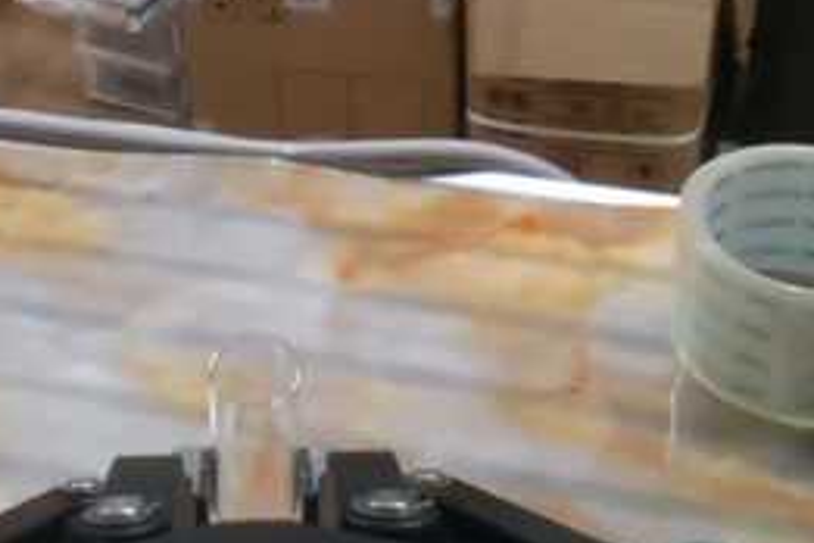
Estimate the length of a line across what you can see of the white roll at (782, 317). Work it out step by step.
Real size ≈ 10.9 cm
Edges: (766, 417), (812, 146)
Apparent size = √((812 − 766)² + (417 − 146)²) = 275 px
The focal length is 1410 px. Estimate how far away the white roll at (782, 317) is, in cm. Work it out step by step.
Distance from the camera = focal length × real size ÷ apparent size = 1410 × 10.9 ÷ 275 = 55.9 cm
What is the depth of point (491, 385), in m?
0.555
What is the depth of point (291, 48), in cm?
188.7
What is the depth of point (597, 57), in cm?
165.0
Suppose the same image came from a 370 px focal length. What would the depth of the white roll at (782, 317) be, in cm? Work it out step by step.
Distance from the camera = focal length × real size ÷ apparent size = 370 × 10.9 ÷ 275 = 14.7 cm
